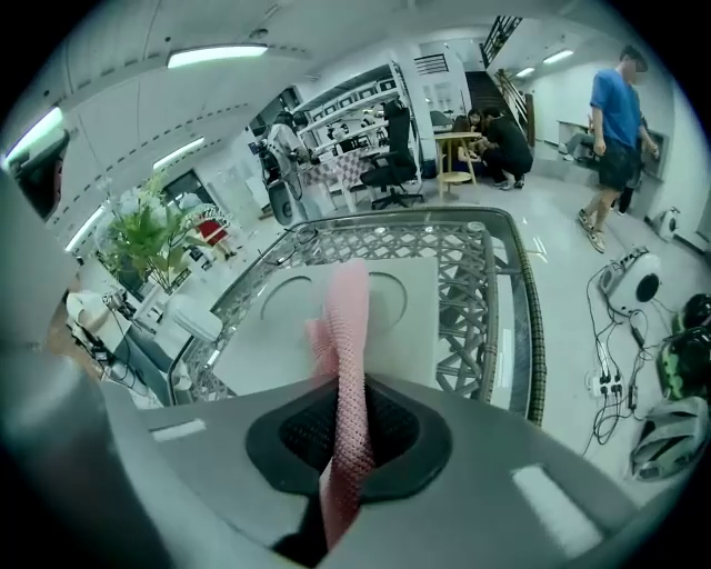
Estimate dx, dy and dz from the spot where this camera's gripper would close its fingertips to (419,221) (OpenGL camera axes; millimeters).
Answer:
(142, 196, -222)

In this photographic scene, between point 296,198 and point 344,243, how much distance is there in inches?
66.63

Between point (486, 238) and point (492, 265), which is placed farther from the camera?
point (486, 238)

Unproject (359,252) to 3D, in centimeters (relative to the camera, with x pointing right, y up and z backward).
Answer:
(0.8, 7.3, -33.3)

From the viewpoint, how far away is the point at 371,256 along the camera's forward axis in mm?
316

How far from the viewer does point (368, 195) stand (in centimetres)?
253.1

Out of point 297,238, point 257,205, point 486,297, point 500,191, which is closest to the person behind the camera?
point 486,297

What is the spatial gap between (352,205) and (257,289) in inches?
67.17

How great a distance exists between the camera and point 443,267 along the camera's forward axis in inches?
9.51

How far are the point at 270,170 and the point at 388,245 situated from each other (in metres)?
1.74

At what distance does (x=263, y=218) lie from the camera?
4.54 meters

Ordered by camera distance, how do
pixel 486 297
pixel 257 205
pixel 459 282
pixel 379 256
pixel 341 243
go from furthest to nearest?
pixel 257 205, pixel 341 243, pixel 379 256, pixel 459 282, pixel 486 297

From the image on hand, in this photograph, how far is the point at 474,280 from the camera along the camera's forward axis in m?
0.21

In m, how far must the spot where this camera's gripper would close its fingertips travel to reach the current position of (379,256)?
0.24

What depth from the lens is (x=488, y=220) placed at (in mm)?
263

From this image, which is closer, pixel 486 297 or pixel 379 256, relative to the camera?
pixel 486 297

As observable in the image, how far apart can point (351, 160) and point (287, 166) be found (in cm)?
69.8

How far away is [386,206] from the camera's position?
5.915ft

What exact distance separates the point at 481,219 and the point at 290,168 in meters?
1.81

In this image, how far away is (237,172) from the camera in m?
3.76

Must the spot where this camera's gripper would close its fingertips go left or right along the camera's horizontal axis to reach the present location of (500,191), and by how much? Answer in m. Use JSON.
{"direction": "right", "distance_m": 1.787}

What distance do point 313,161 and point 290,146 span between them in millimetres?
368

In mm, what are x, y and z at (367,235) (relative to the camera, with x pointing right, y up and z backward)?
(26, 121, -366)

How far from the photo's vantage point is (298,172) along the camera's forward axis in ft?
4.96

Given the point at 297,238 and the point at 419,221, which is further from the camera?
the point at 297,238

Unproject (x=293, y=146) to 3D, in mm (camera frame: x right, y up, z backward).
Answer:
(-605, 1404, -1301)
